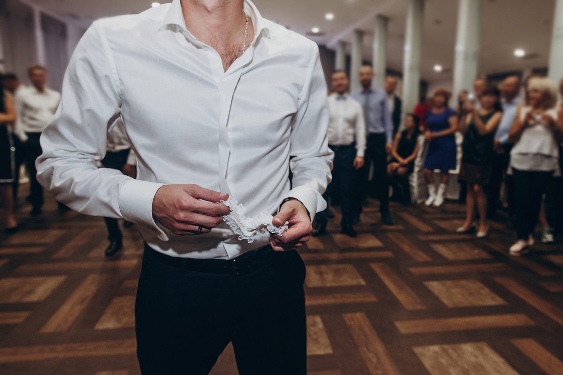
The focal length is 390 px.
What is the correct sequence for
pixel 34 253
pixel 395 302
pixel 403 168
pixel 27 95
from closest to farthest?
1. pixel 395 302
2. pixel 34 253
3. pixel 27 95
4. pixel 403 168

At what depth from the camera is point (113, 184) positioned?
0.63m

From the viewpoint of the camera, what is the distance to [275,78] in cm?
73

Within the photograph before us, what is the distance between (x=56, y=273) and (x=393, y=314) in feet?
6.98

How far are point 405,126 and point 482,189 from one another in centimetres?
161

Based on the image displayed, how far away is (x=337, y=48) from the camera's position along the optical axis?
0.94 m

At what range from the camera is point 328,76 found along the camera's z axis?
0.95 m

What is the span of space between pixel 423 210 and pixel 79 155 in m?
4.26

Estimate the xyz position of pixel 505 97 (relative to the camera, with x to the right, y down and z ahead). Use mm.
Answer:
(2196, -884, 3840)

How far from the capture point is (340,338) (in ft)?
5.96

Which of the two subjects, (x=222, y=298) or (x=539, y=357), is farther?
(x=539, y=357)

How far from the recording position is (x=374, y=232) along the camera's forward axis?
11.4 ft

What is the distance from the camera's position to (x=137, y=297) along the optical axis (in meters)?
0.73

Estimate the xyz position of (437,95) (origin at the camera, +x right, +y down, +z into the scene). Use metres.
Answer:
(1.79, -1.05, 4.50)

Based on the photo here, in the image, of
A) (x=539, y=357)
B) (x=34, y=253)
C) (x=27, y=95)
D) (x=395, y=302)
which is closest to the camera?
(x=539, y=357)

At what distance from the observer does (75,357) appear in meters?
1.67

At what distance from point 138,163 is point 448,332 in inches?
68.9

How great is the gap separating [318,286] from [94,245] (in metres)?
1.86

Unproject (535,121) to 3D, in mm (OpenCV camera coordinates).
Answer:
(1835, -477, 2832)

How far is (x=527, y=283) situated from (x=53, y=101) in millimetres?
4062

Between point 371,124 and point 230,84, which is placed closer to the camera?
point 230,84

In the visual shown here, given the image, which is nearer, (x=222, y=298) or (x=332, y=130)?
(x=222, y=298)

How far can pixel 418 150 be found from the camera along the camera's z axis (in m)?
4.66
